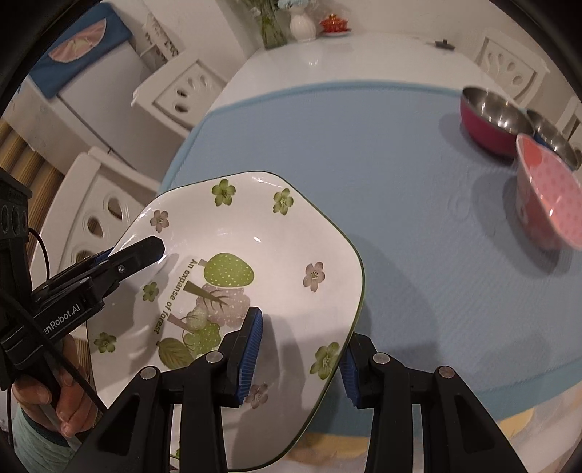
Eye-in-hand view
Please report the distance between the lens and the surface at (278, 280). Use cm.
approx. 13.6 centimeters
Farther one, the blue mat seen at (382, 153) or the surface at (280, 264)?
the blue mat seen at (382, 153)
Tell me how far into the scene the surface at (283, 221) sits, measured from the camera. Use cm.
approx. 13.9 centimeters
